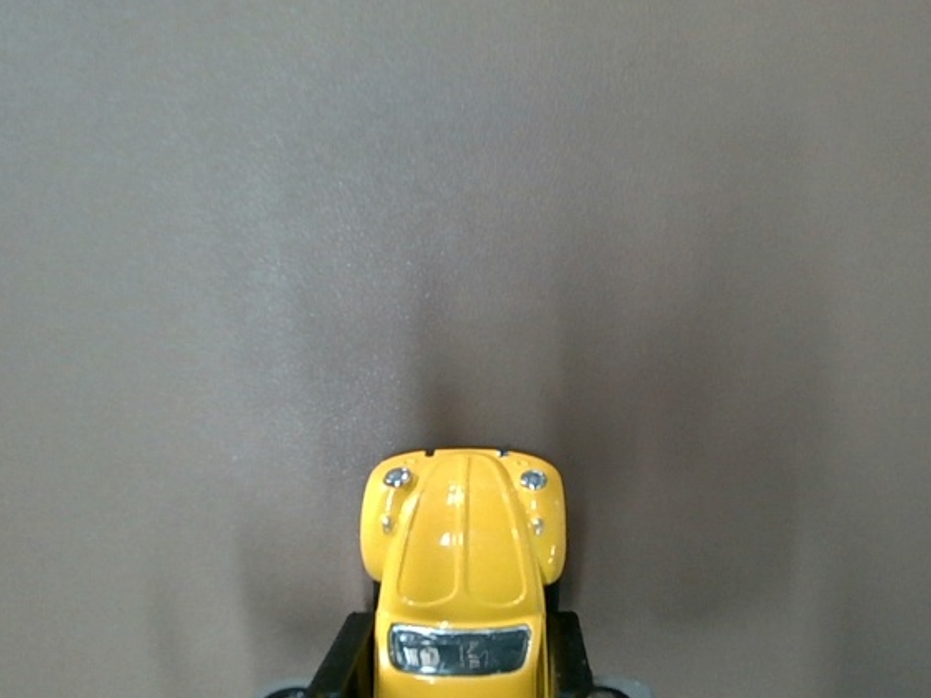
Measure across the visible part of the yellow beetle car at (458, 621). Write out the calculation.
True span ≈ 3.5 cm
Opposite edges: (375, 621), (543, 621)
Apparent span = 543 - 375 = 168 px
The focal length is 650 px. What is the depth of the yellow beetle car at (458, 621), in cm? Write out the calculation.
Depth = focal length × true span / apparent span = 650 × 3.5 / 168 = 13.5 cm
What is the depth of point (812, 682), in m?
0.169
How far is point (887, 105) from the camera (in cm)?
15.3
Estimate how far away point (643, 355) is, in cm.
15.7
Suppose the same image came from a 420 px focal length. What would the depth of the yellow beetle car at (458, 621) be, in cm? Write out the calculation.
Depth = focal length × true span / apparent span = 420 × 3.5 / 168 = 8.8 cm
